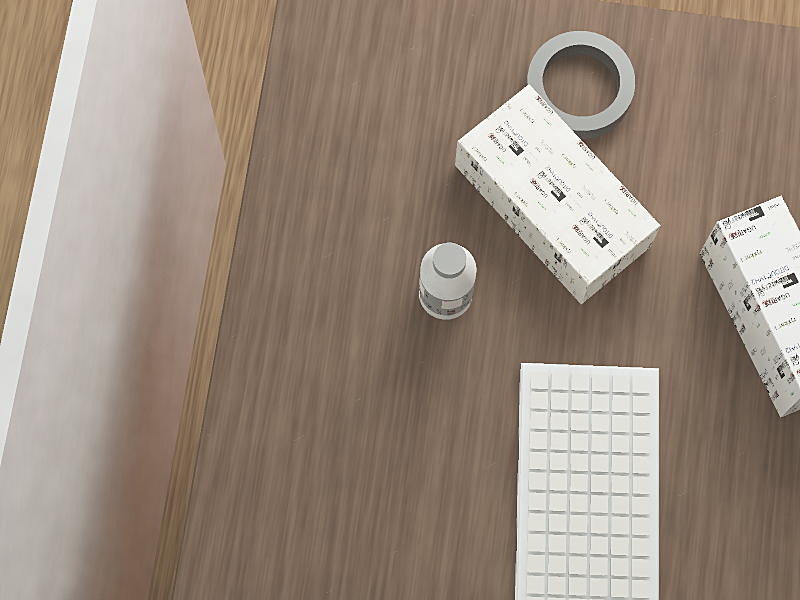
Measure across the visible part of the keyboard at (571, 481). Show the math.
Physical size ≈ 12.9 cm
Edges: (518, 481), (658, 481)
Apparent size = 658 − 518 = 140 px
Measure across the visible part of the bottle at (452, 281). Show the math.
Physical size ≈ 4.9 cm
Edges: (420, 279), (474, 283)
Apparent size = √((474 − 420)² + (283 − 279)²) = 54 px
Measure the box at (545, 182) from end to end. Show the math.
Physical size ≈ 19.1 cm
Edges: (487, 118), (623, 268)
Apparent size = √((623 − 487)² + (268 − 118)²) = 202 px
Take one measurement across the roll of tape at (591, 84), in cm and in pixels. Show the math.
Physical size ≈ 10.7 cm
Edges: (547, 41), (624, 116)
Apparent size = √((624 − 547)² + (116 − 41)²) = 107 px
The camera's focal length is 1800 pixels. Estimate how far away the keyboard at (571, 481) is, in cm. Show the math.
Distance = focal length × physical size / apparent size = 1800 × 12.9 / 140 = 165.9 cm
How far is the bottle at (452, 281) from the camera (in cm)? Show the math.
Distance = focal length × physical size / apparent size = 1800 × 4.9 / 54 = 163.3 cm
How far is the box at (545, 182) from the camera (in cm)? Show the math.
Distance = focal length × physical size / apparent size = 1800 × 19.1 / 202 = 170.2 cm
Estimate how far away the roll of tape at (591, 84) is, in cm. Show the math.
Distance = focal length × physical size / apparent size = 1800 × 10.7 / 107 = 180.0 cm
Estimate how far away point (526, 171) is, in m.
1.681
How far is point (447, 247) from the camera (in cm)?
161.1
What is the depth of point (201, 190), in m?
2.278
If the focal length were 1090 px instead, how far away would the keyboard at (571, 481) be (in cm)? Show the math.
Distance = focal length × physical size / apparent size = 1090 × 12.9 / 140 = 100.4 cm
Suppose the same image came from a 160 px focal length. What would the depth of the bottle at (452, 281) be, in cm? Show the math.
Distance = focal length × physical size / apparent size = 160 × 4.9 / 54 = 14.5 cm
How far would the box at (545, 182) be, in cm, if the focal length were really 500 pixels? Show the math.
Distance = focal length × physical size / apparent size = 500 × 19.1 / 202 = 47.3 cm
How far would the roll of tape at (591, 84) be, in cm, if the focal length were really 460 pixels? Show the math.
Distance = focal length × physical size / apparent size = 460 × 10.7 / 107 = 46.0 cm
